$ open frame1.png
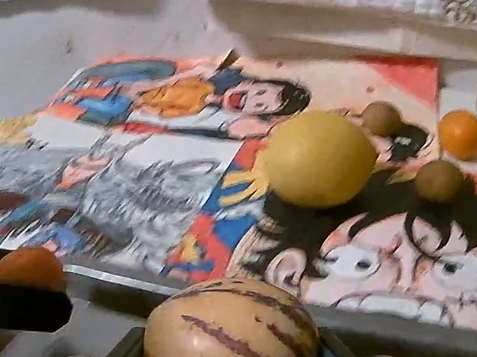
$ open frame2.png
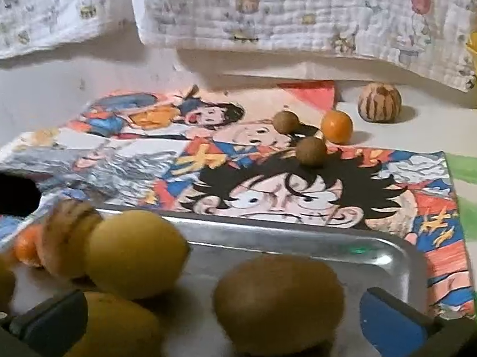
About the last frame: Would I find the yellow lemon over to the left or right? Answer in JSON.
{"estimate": "left"}

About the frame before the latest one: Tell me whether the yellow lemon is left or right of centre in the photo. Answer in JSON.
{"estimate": "right"}

